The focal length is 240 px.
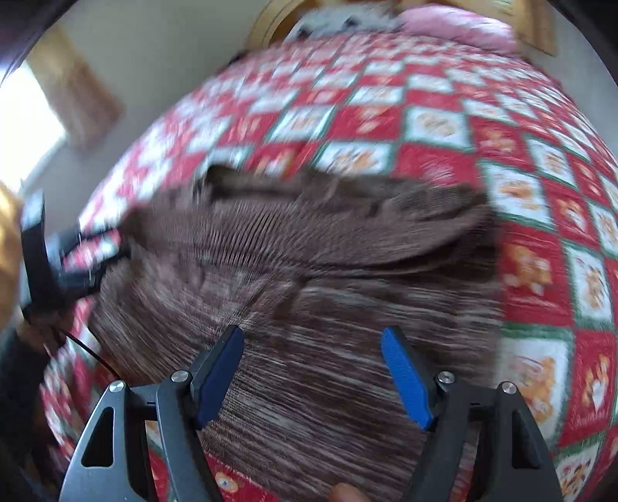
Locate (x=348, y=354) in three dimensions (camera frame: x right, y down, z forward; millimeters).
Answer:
(22, 53, 134)

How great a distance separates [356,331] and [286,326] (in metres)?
0.05

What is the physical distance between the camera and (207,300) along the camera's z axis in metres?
0.19

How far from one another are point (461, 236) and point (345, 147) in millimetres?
175

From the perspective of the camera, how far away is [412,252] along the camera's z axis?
0.494 feet

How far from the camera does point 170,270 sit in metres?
0.23

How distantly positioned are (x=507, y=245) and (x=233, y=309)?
9.26 inches

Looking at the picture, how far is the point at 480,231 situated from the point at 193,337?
0.24 m

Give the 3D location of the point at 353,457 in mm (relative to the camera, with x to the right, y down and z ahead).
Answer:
(24, 111, 103)

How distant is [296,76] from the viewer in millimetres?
447

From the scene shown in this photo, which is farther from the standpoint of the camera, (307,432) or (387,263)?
(387,263)

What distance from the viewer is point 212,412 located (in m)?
0.07

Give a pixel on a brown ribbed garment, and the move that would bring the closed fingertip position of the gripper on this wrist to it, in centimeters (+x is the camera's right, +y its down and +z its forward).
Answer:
(309, 270), offset (-0.3, -3.3, 4.1)

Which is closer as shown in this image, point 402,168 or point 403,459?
point 403,459

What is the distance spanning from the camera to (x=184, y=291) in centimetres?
20.5

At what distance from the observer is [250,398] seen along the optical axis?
5.50 inches

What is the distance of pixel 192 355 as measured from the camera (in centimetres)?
16.9

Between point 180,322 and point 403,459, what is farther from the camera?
point 180,322
